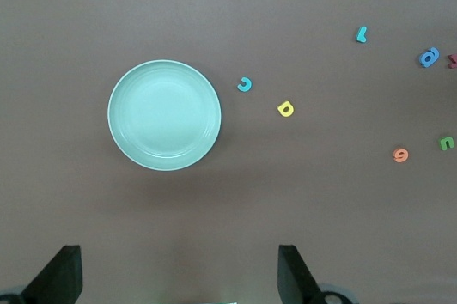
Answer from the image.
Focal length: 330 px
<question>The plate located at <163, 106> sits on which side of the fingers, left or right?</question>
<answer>left</answer>
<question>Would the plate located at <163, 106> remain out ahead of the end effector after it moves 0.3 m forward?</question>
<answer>Yes</answer>
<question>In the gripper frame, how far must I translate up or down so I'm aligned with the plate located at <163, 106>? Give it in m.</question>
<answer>0.061 up</answer>
